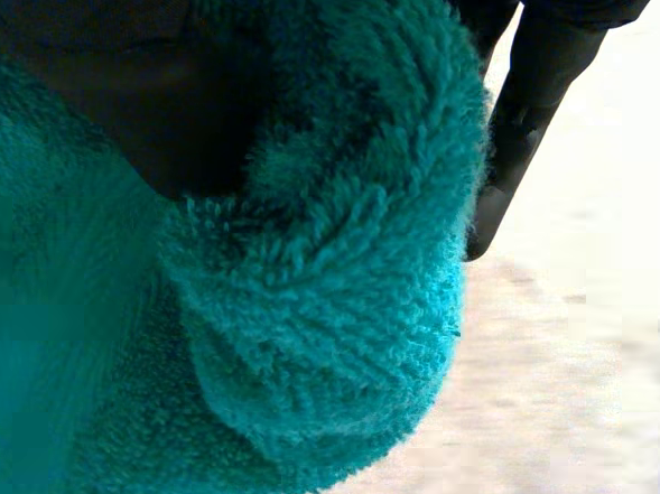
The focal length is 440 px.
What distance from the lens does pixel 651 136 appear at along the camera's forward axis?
585 mm

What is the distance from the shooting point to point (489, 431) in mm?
487

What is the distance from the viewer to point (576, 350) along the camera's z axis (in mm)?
507

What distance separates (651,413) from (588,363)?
0.079 m

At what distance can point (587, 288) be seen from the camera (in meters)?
0.528

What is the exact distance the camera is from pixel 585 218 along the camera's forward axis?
0.555 meters

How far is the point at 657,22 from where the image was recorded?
63.8 cm

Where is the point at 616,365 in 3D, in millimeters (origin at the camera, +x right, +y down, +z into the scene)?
(328, 136, 499)

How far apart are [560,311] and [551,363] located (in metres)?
0.063

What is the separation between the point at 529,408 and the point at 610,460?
9.5 centimetres

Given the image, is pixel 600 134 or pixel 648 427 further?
pixel 600 134

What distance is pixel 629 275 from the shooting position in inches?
20.84

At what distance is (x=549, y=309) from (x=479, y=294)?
0.084 m

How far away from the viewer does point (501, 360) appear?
0.510 metres

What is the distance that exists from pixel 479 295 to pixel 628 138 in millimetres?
304

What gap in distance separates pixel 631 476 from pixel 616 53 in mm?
557

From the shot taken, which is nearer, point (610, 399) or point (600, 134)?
point (610, 399)

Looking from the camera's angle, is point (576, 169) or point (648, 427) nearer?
point (648, 427)

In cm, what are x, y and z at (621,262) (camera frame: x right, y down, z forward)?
(35.7, 1.9, 53.5)

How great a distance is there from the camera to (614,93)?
60.7cm

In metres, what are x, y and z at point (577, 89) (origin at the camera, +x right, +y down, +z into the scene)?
(0.347, -0.222, 0.613)
